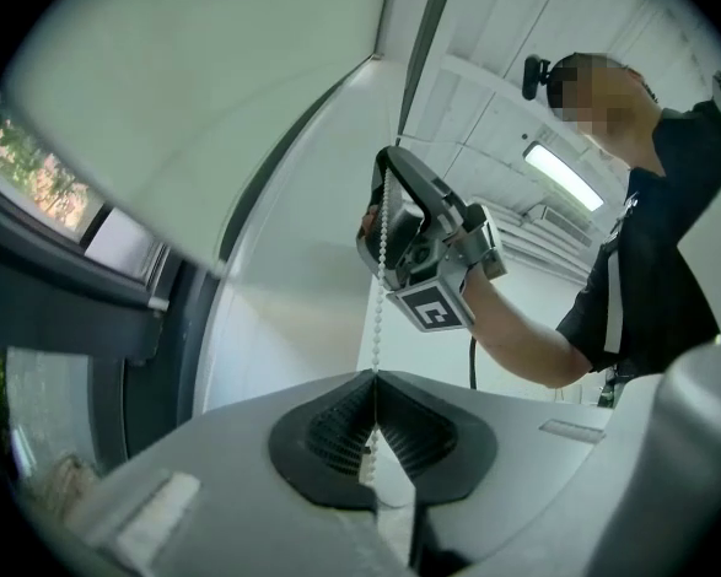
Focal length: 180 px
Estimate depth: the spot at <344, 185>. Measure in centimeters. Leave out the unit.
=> 31.4
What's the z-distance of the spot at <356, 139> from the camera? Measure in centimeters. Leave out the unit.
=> 36.0
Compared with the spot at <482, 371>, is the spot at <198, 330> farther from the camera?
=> Nope
